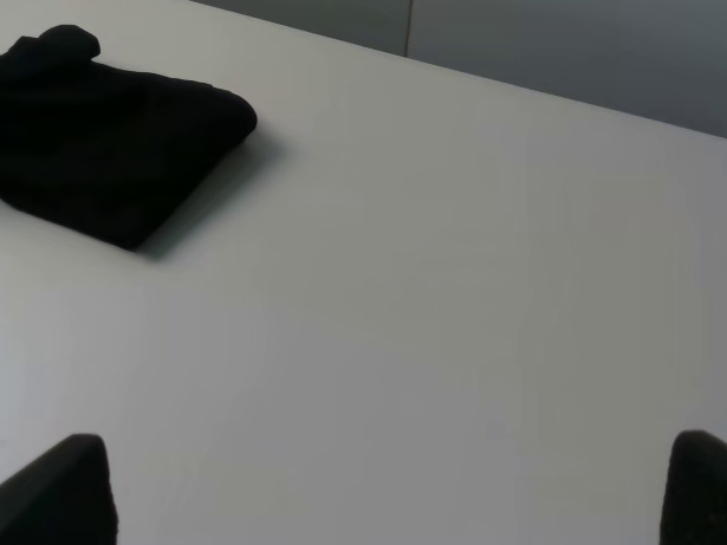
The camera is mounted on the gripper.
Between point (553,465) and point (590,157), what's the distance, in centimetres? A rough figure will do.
29 cm

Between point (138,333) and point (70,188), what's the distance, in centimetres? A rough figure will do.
14 cm

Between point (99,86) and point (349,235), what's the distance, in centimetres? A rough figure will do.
24 cm

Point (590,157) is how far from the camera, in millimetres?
596 mm

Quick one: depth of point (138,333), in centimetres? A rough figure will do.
45 cm

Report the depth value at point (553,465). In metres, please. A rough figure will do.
0.41 m

